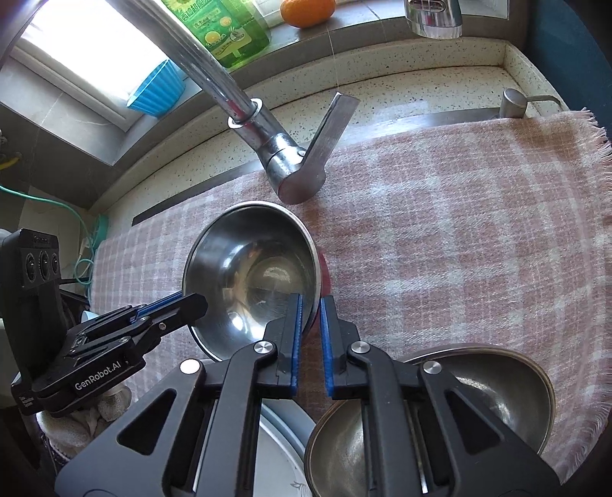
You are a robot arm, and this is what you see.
Checking: how far is the tap seen at (275, 161) from my camera right now in cm?
17.9
Checking: how far is the spot at pixel (112, 159) from my camera right now in cm?
39.0
Checking: how far is the spot at pixel (418, 343) from my camera right now in cm?
14.5
Checking: how far is the spot at pixel (254, 221) from my camera right now in cm?
16.8
Checking: how far is the spot at pixel (467, 229) from my camera right now in cm?
15.0
